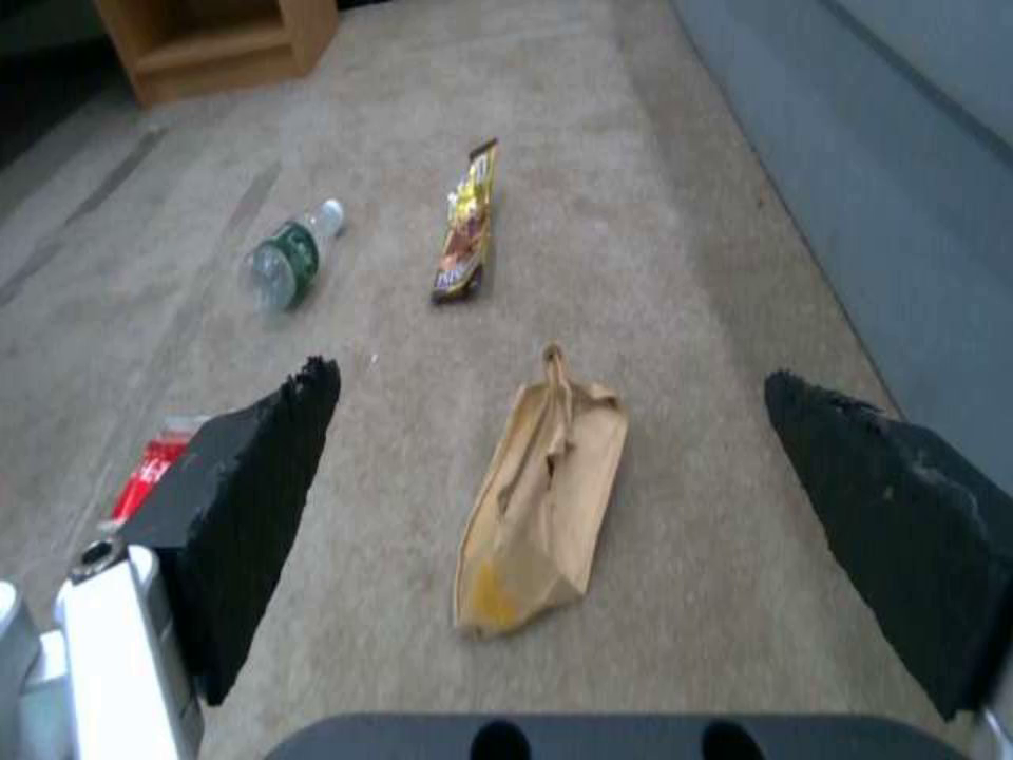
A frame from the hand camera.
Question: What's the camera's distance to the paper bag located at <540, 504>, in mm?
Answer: 384

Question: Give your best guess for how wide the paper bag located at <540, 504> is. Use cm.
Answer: 9.8

